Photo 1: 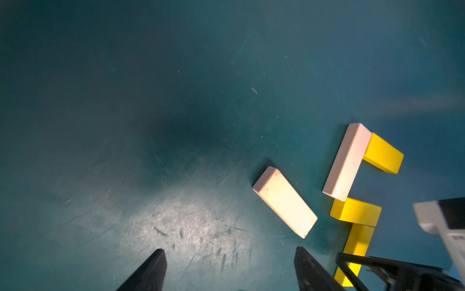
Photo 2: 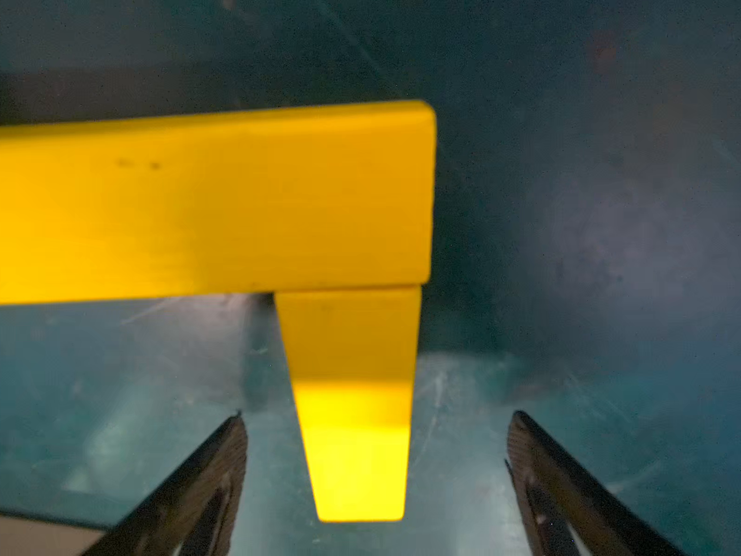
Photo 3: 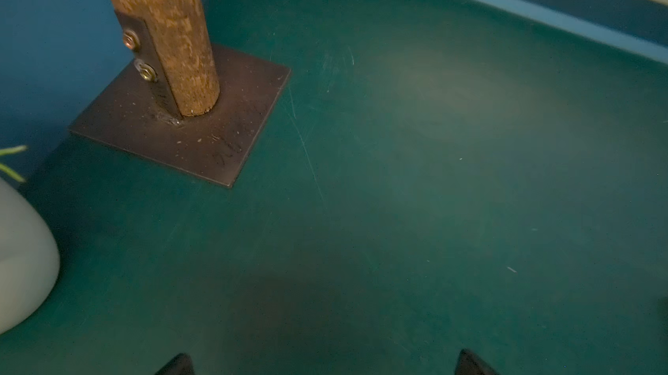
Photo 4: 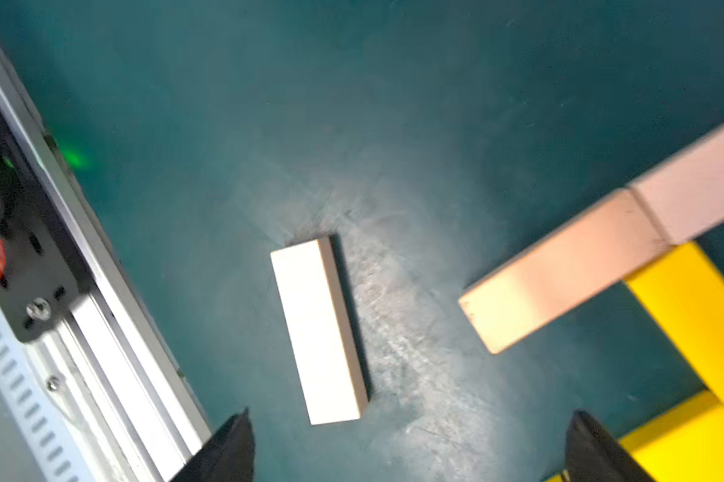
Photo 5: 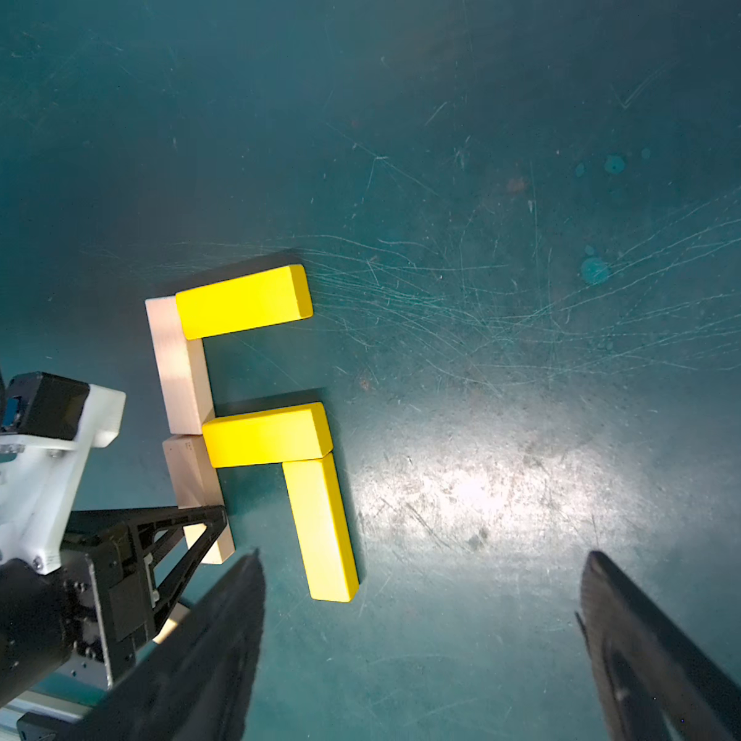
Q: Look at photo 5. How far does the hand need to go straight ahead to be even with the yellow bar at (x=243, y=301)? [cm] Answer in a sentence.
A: Moving straight along its axis, the tool tip reaches the level of the yellow bar at (x=243, y=301) after 17.5 cm.
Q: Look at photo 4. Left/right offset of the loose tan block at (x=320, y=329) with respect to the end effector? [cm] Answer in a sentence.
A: The off-center distance of the loose tan block at (x=320, y=329) from the gripper centerline is 4.4 cm to the left.
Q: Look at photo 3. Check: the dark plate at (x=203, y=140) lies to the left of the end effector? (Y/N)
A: Y
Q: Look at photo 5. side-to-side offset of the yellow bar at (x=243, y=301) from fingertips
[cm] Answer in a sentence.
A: I need to move sideways to line up with the yellow bar at (x=243, y=301), and the move is 10.3 cm to the left.
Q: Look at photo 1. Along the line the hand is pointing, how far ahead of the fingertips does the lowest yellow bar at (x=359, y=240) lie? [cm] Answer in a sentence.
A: Only counting the approach direction, the lowest yellow bar at (x=359, y=240) is forward of the fingertip plane by 8.7 cm.
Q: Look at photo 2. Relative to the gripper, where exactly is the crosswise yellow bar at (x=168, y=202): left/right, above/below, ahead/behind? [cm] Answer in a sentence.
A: Reaching the crosswise yellow bar at (x=168, y=202) means the fingers travel 3.4 cm to the left, 7.4 cm up and 1.2 cm back.
